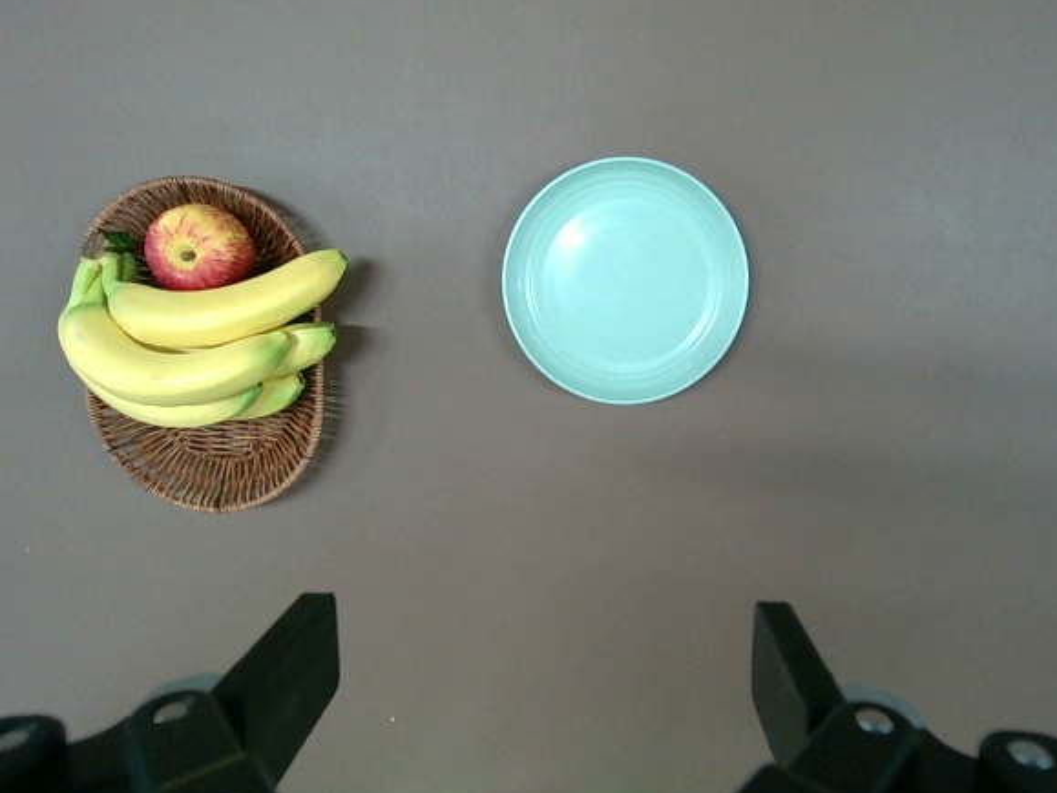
Query: distance camera the plate at (627, 278)
No need to be exact.
Result: The plate at (627, 278) sits 59 cm from the camera.
Query: need width of the plate at (627, 278)
No need to be exact.
Result: The estimated width of the plate at (627, 278) is 20 cm.
